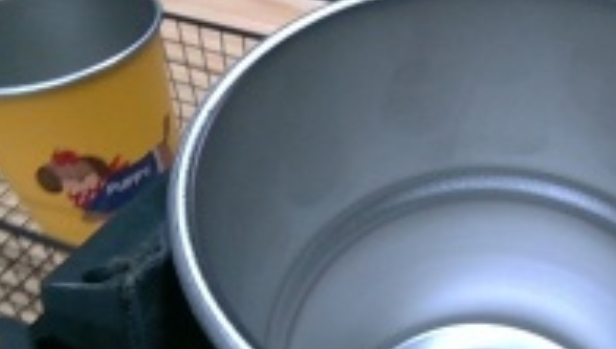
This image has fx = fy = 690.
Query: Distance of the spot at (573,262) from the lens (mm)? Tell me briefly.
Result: Seen from the camera, the spot at (573,262) lies at a depth of 112mm.
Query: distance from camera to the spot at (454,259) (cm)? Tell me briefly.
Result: The depth of the spot at (454,259) is 11.9cm.
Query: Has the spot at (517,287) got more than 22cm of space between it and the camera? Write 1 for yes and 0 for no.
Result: 0
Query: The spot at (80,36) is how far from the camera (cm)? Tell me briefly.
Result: In this image, the depth of the spot at (80,36) is roughly 32.1cm.
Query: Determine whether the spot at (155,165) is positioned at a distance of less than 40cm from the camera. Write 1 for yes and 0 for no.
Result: 1
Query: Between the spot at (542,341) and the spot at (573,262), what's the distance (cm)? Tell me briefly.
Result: Measured in 3D, the distance from the spot at (542,341) to the spot at (573,262) is 1.7cm.
